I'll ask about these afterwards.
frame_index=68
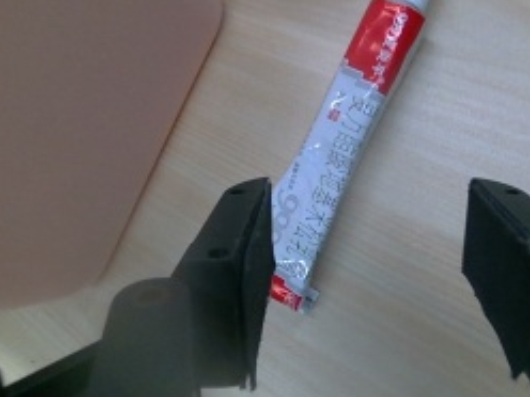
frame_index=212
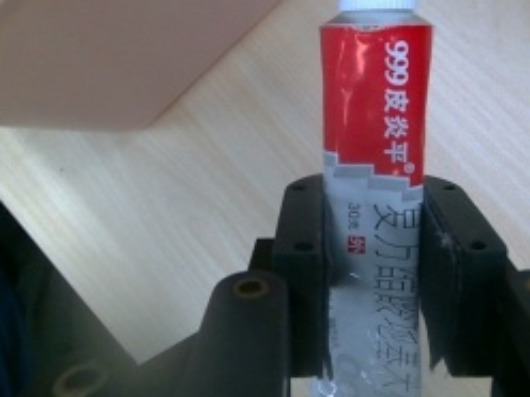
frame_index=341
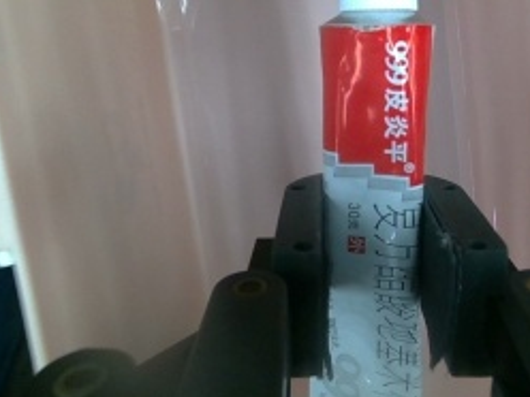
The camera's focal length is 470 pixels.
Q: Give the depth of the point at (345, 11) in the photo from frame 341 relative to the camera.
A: About 8.8 centimetres
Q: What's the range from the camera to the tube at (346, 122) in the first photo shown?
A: About 15.2 centimetres
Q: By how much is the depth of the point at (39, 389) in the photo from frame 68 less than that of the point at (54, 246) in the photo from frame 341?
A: 8.2 centimetres
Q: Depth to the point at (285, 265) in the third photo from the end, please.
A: About 16.2 centimetres
